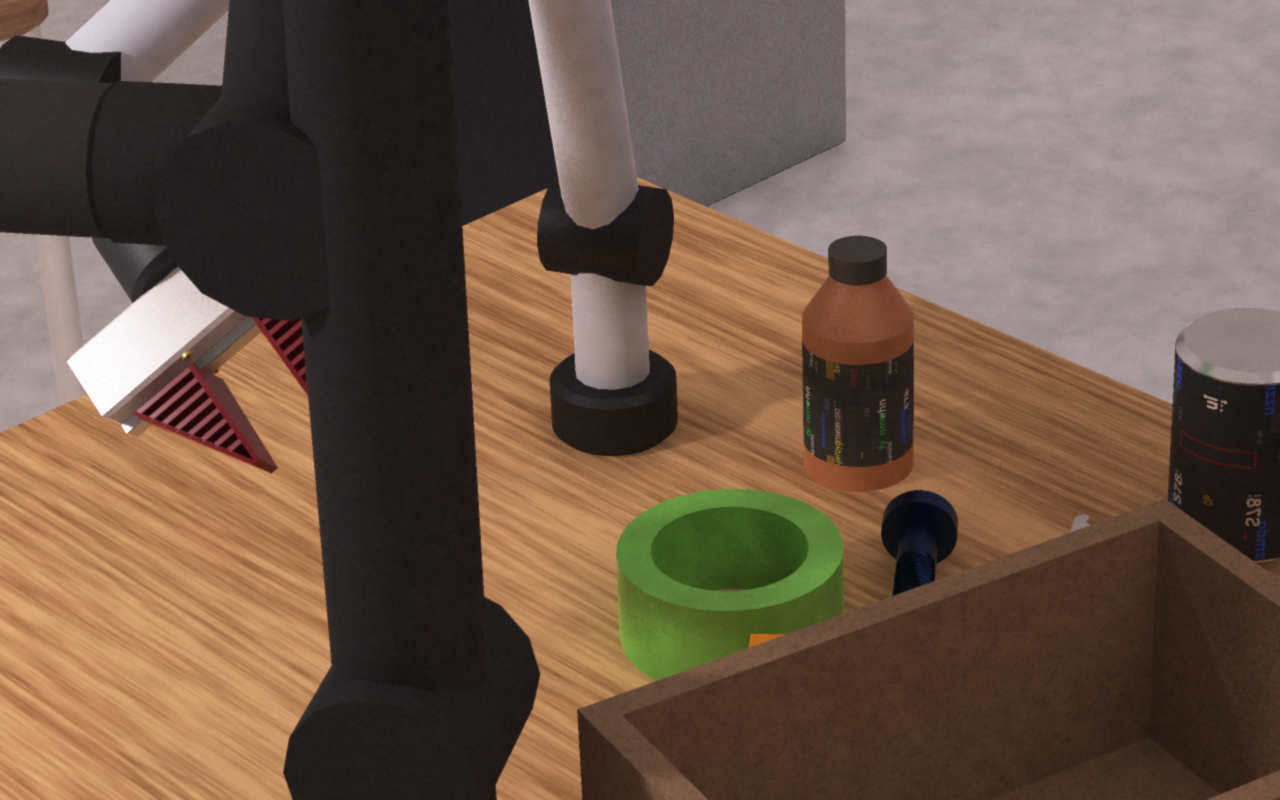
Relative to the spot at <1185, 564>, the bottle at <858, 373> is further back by 0.23 m.
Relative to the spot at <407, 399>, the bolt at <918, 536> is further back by 0.40 m.
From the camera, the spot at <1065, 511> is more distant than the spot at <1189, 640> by 0.23 m.
